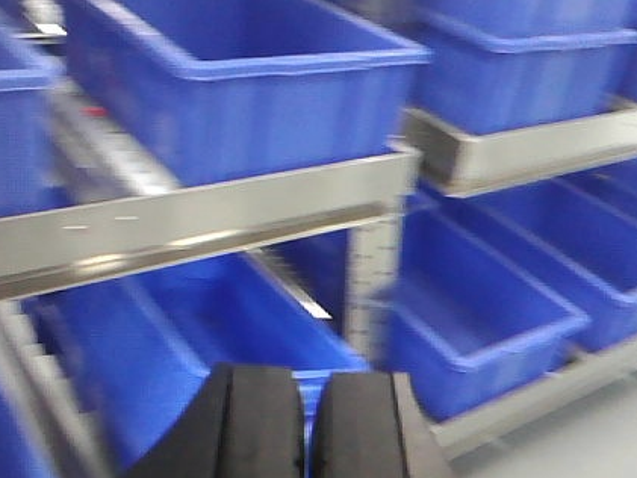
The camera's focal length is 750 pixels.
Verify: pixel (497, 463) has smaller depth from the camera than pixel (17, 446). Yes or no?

no

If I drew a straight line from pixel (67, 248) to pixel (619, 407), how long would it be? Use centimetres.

Straight line: 176.7 centimetres.

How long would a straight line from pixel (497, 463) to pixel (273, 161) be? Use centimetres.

My estimate is 124.9 centimetres.

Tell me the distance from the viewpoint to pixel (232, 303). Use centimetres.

It's 135.4 centimetres away.

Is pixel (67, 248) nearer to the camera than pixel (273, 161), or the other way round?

That would be pixel (67, 248).

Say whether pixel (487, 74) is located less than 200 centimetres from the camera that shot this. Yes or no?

yes

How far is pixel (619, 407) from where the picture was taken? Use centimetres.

About 209.7 centimetres from the camera.

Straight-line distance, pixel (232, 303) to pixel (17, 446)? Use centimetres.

Estimated: 45.2 centimetres.

